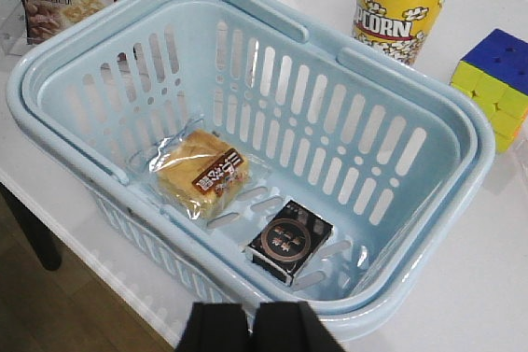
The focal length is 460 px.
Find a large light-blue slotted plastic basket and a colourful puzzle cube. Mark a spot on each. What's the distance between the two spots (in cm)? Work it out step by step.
Large light-blue slotted plastic basket: pixel (432, 202), depth ≈ 28.8 cm
Colourful puzzle cube: pixel (498, 85), depth ≈ 50.3 cm
Difference in the image plane ≈ 20.7 cm
Depth difference = 50.3 - 28.8 = 21.5 cm
Total distance = √(difference in the image plane² + depth difference²) = √(20.7² + 21.5²) = 29.8 cm
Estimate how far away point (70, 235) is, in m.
0.481
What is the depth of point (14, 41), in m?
0.634
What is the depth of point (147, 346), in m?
1.177
